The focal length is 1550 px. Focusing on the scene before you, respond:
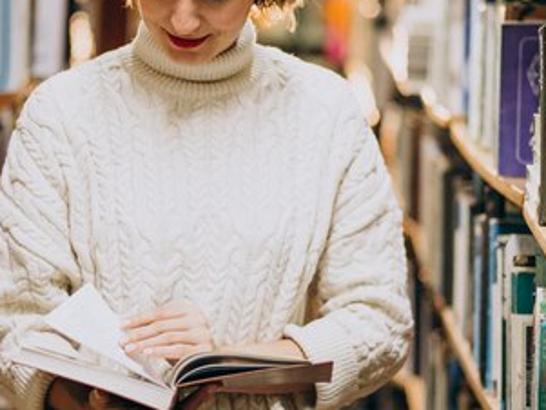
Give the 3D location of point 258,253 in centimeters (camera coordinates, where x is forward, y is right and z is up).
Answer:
(217, -2, -7)

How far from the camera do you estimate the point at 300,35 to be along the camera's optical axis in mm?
5437

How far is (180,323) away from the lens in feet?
6.81

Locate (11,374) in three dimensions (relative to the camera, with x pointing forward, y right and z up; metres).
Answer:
(2.11, -0.36, -0.23)

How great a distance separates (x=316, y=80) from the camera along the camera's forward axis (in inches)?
90.6

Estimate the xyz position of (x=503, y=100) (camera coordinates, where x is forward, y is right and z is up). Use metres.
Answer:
(2.79, 0.41, 0.19)

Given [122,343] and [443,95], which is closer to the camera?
[122,343]

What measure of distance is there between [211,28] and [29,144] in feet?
0.99

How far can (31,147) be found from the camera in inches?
84.8

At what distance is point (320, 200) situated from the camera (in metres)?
2.20

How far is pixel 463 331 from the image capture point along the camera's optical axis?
3336 mm

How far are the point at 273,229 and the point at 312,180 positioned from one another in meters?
0.10

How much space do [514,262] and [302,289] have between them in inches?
24.0

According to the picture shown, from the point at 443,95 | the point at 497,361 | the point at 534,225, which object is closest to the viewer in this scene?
the point at 534,225

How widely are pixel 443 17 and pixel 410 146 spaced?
702 mm

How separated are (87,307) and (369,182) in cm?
47

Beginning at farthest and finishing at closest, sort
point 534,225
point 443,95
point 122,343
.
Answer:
1. point 443,95
2. point 534,225
3. point 122,343

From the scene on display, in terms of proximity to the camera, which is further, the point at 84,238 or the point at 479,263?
the point at 479,263

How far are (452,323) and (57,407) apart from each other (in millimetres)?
1553

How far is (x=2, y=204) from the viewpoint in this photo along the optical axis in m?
2.13

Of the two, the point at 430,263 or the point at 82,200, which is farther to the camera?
the point at 430,263

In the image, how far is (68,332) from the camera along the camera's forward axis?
1995 mm

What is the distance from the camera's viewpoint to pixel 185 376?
194cm
